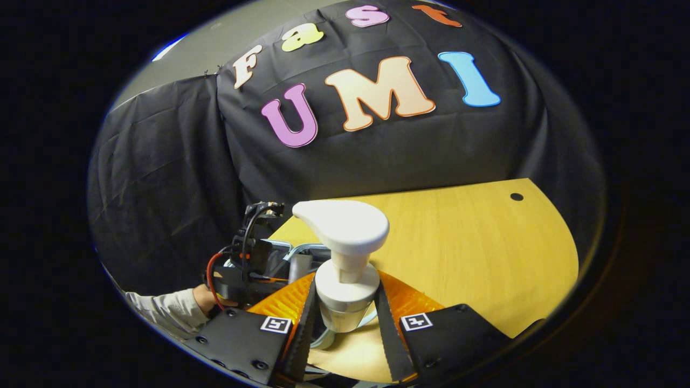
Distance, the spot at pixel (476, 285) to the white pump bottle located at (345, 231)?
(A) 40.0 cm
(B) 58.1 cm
A
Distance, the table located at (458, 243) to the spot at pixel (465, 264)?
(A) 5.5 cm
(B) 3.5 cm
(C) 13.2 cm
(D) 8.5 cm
D
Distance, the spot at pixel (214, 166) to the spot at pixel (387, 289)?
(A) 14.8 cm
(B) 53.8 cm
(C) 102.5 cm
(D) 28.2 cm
C
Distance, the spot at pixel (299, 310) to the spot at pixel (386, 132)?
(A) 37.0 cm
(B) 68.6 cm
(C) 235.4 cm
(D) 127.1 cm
B
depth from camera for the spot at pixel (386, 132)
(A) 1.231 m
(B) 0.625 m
B
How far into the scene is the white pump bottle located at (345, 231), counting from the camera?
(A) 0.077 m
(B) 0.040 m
A
